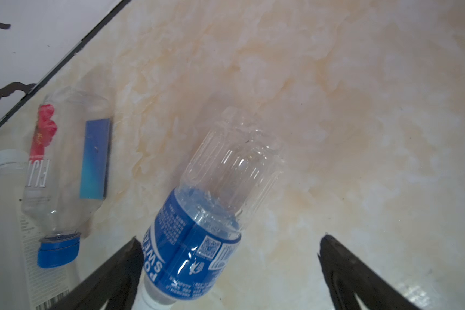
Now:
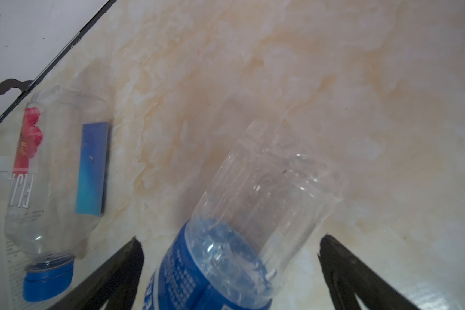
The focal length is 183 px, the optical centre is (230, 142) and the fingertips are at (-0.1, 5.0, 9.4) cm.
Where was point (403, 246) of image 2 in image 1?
[342, 205]
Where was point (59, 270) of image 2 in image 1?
[68, 242]
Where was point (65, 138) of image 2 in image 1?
[73, 132]
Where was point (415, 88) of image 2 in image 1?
[351, 88]
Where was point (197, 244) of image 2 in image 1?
[185, 199]
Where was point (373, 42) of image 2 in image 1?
[321, 53]
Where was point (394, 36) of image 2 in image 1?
[336, 49]
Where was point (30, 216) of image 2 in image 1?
[45, 194]
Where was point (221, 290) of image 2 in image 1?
[203, 226]
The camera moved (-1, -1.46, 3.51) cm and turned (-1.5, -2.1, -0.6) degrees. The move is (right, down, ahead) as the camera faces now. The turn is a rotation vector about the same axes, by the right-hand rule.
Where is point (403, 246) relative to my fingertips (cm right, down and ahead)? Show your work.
Match in image 1: (342, 205)
Lens distortion: small
With the camera's turn undone = (342, 205) rotated by (1.5, 2.1, 0.6) degrees = (350, 202)
Shift in x = 350 - 403 = -53 px
Pixels from centre = 350 - 230 = 120 px
Depth = (focal length * move right - pixels from centre * move ahead) / shift = (183 * (-1) - 120 * 3.51) / (-53) = (-183 - 421.2) / (-53) = -604.2 / (-53) = 11.4 cm
Right of the camera: about 10.8 cm
Down from the camera: about 6.1 cm
From the fingertips = (right, down, depth) - fingertips = (10.8, 6.1, 11.4) - (-0.1, 5.0, 9.4) = (10.9, 1.1, 2.0) cm
Would the fingertips close on that exact spot? no
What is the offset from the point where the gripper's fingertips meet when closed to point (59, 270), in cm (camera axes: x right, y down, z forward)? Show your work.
Match in image 1: (68, 242)
Lens distortion: small
With the camera's turn undone = (68, 242) rotated by (1.5, 2.1, 0.6) degrees = (81, 231)
Shift in y = 231 - 270 = -39 px
Pixels from centre = 231 - 142 = 89 px
Depth = (focal length * move down - pixels from centre * move ahead) / shift = (183 * (-1.46) - 89 * 3.51) / (-39) = (-267.18 - 312.39) / (-39) = -579.57 / (-39) = 14.9 cm
Right of the camera: about -13.9 cm
Down from the camera: about 9.8 cm
From the fingertips = (right, down, depth) - fingertips = (-13.9, 9.8, 14.9) - (-0.1, 5.0, 9.4) = (-13.8, 4.8, 5.5) cm
Would the fingertips close on that exact spot? no
